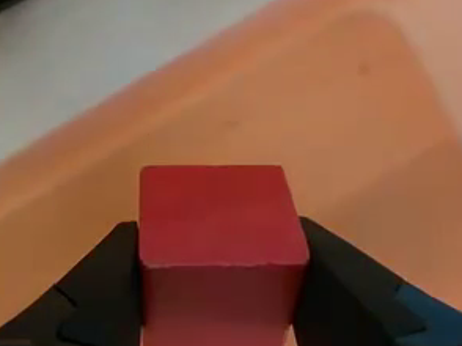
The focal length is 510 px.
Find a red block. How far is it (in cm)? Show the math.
Position in the image: (220, 216)
Endpoints: (143, 293), (297, 290)
Span in the image = √((297 − 143)² + (293 − 290)²) = 154 px
Real span ≈ 2.7 cm
Depth = focal length × real span / span in the image = 510 × 2.7 / 154 = 8.9 cm
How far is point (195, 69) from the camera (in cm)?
14.4
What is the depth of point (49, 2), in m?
0.143
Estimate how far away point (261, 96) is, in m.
0.147
